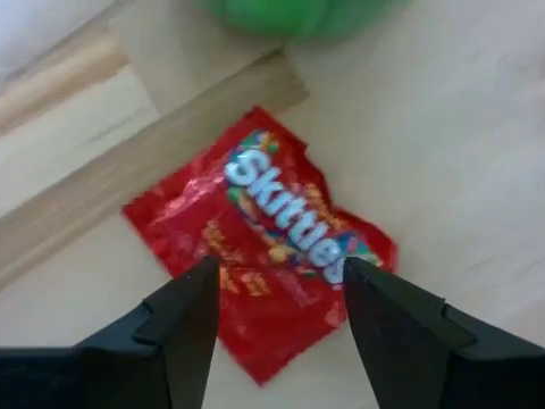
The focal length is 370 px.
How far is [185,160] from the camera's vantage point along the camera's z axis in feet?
0.450

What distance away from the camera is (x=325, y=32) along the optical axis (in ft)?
0.442

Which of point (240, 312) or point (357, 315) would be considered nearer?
point (357, 315)

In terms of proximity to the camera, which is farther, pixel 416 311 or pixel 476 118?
pixel 476 118

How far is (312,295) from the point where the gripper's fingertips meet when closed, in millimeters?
27

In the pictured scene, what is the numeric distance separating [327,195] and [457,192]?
5.0cm

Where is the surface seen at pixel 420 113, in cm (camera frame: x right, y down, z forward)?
(5.5, -3.4, 14.2)

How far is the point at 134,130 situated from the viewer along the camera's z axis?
0.137 metres

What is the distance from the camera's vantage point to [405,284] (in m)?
0.087

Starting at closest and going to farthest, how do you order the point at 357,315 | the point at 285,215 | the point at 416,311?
the point at 416,311, the point at 357,315, the point at 285,215

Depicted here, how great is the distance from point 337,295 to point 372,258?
0.018 meters

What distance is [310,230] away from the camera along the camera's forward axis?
0.128 metres

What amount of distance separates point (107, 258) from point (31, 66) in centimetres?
8.0

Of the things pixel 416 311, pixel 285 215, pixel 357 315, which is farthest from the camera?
pixel 285 215

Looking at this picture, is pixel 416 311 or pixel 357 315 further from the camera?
pixel 357 315

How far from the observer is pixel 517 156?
0.468ft

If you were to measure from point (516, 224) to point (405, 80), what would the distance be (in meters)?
0.068

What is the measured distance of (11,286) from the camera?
134 millimetres

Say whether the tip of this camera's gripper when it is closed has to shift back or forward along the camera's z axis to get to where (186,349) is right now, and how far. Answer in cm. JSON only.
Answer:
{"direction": "back", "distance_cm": 4.1}

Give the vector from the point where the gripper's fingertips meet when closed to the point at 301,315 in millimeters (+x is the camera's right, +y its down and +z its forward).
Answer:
(7, 20, 22)

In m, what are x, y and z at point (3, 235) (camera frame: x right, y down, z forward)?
(-0.103, 0.012, 0.134)

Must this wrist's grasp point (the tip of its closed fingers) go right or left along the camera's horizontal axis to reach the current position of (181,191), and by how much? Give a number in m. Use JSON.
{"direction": "left", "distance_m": 0.036}

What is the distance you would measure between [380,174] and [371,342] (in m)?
0.070

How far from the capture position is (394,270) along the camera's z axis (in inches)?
5.50

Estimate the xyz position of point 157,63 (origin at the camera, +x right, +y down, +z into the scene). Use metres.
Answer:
(-0.044, -0.054, 0.137)

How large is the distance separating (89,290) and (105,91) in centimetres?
7.6

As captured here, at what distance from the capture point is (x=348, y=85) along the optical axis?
0.462 feet
